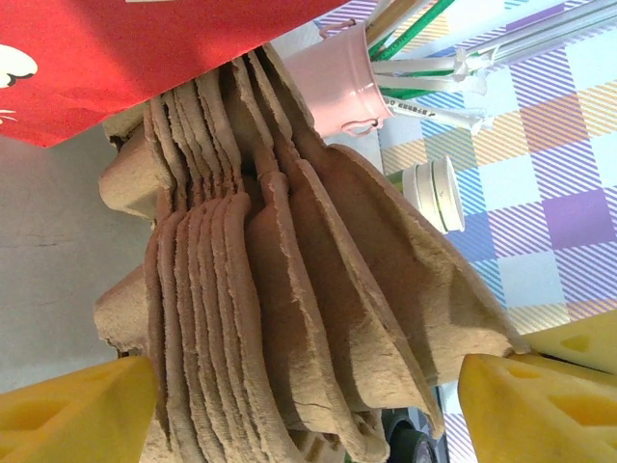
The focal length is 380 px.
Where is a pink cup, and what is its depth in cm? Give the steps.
Location: (331, 71)
Edges: (322, 41), (366, 133)
Size in the image = sqrt((366 - 322)^2 + (133 - 41)^2) = 102 px
Physical size: about 9.4 cm
Depth = focal length * physical size / size in the image = 380 * 9.4 / 102 = 35.0 cm
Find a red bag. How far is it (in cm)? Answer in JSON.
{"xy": [82, 60], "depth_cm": 12.9}
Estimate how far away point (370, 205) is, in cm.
10.9
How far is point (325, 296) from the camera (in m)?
0.102
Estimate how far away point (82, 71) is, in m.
0.135
